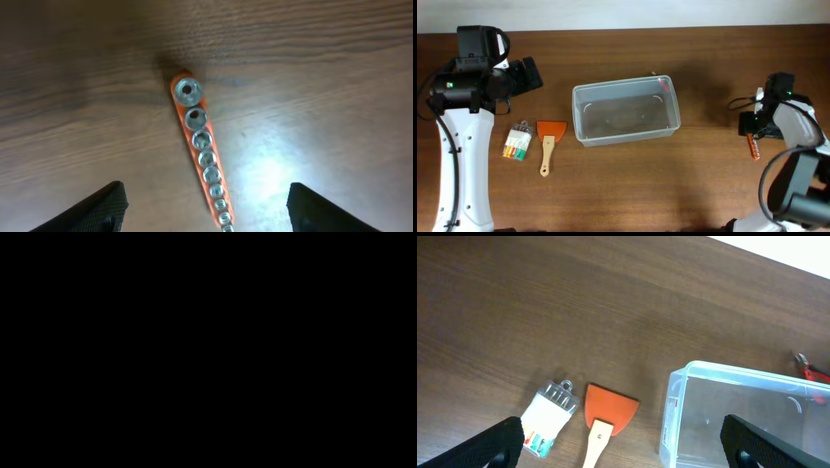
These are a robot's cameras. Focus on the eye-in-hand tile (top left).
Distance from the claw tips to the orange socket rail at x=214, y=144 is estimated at 0.050 m.
